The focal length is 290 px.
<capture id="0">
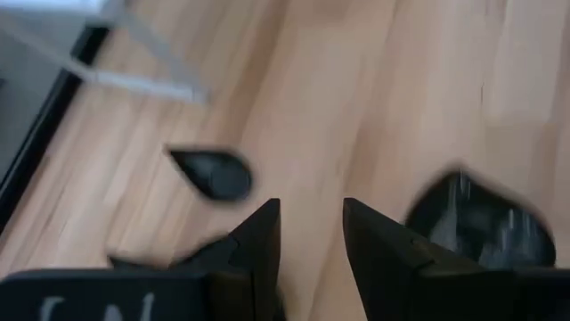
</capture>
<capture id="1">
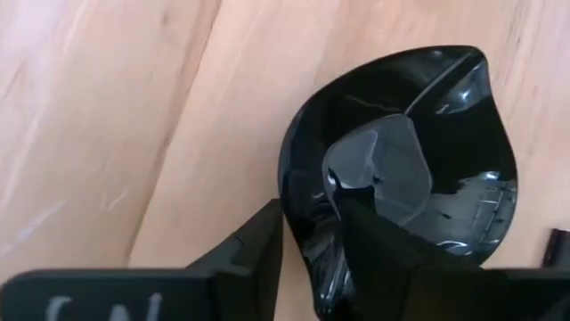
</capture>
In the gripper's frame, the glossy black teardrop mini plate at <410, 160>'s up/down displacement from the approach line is 2.1 cm up.
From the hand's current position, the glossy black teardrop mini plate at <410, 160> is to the right.
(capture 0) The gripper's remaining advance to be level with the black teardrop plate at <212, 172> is 14.9 cm.
